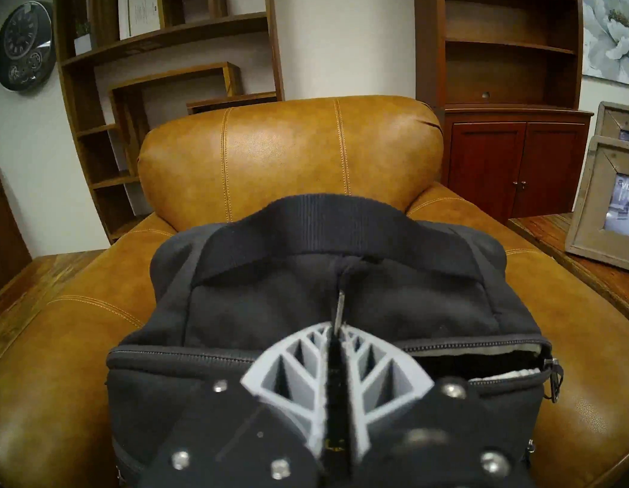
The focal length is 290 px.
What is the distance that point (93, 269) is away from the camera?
58.1 cm

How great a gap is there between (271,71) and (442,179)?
3.506ft

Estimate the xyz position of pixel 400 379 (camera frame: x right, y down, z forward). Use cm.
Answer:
(2.5, 3.9, 8.0)

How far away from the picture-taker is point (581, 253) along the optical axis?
0.509m

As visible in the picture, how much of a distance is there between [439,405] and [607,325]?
0.415 m

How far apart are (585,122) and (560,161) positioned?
0.259 metres

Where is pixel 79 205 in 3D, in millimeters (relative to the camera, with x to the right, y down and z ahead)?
(-1574, -257, 1823)

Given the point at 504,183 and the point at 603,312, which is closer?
the point at 603,312

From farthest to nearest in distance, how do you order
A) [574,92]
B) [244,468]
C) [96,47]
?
[574,92] → [96,47] → [244,468]

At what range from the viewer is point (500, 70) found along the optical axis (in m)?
1.502

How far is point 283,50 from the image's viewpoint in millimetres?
1482

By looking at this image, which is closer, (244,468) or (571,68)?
(244,468)

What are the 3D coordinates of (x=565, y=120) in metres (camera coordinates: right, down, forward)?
(1.294, -0.652, 1.256)

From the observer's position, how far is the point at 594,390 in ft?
0.779

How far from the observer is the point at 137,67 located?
1474mm

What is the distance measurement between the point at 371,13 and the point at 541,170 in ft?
4.039

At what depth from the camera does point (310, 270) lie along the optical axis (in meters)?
0.121

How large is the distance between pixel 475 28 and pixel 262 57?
1.191 m

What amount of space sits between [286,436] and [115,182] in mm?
1815

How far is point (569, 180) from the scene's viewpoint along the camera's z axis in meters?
1.409

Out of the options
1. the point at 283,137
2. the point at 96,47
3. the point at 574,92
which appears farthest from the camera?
the point at 574,92

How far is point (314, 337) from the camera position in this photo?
106mm

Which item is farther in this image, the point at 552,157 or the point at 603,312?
the point at 552,157
